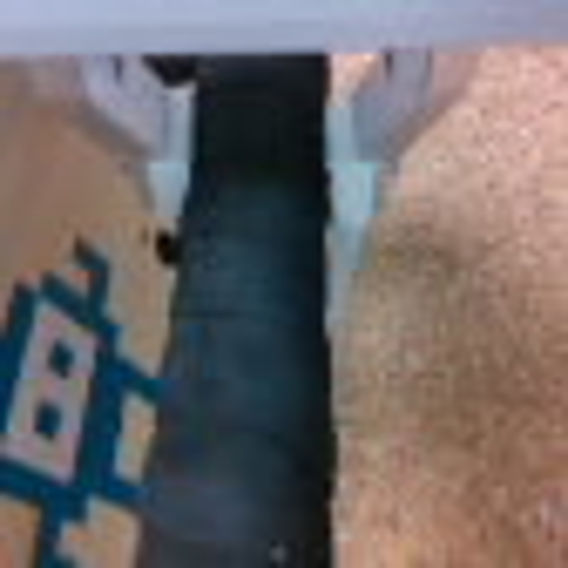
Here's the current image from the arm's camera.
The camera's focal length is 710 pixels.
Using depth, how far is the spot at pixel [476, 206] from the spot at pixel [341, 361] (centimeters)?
8.4 cm
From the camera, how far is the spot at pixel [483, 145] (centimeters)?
30.3 cm
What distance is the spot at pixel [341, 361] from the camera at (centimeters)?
27.8 cm
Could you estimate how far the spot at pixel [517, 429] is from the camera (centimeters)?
24.0 cm
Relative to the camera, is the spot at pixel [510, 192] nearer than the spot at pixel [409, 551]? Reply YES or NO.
NO
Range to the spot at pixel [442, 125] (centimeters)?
31.5 cm
